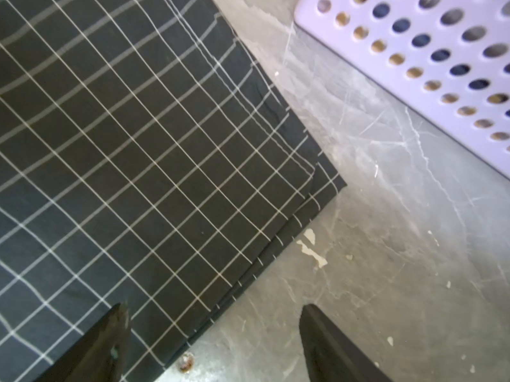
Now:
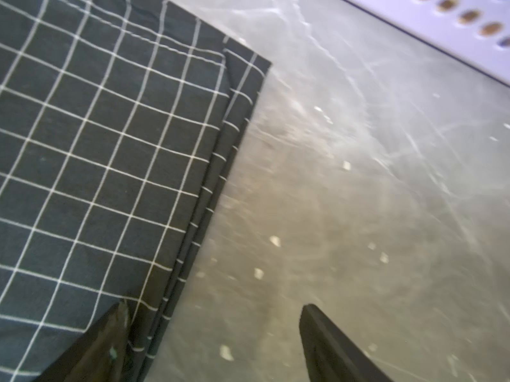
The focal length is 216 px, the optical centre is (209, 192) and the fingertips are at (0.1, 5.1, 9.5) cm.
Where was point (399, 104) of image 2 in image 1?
[492, 236]
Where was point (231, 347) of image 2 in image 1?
out of view
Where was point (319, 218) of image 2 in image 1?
[424, 327]
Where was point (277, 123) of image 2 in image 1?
[398, 240]
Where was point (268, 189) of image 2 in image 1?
[387, 296]
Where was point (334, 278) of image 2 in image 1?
[432, 379]
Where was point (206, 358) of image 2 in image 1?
out of view
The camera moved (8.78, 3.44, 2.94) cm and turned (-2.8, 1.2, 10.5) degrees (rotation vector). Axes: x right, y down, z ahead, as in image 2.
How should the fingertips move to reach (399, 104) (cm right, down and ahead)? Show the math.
Same point in image 1: (492, 236)
Lens distortion: small
Without the rotation = (492, 236) rotated by (2.8, -1.2, -10.5) degrees = (481, 174)
Parallax in x = 481 - 399 = 82 px
Pixels from centre = 481 - 209 = 272 px
Depth = (focal length · move right - pixels from centre · move ahead) / parallax = (216 · 8.78 - 272 · 2.94) / 82 = (1896.48 - 799.68) / 82 = 1096.8 / 82 = 13.4 cm
Right of the camera ≈ 11.8 cm
Down from the camera ≈ -5.1 cm
Offset = (right, down, depth) - fingertips = (11.8, -5.1, 13.4) - (0.1, 5.1, 9.5) = (11.7, -10.2, 3.9) cm
Between the fingers? no
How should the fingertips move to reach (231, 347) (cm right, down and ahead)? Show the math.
Same point in image 1: out of view, so can't triangulate
Depth ≈ 9.9 cm
Right of the camera ≈ 1.0 cm
Down from the camera ≈ 6.7 cm
Offset = (right, down, depth) - fingertips = (1.0, 6.7, 9.9) - (0.1, 5.1, 9.5) = (0.9, 1.6, 0.4) cm
Between the fingers? maybe
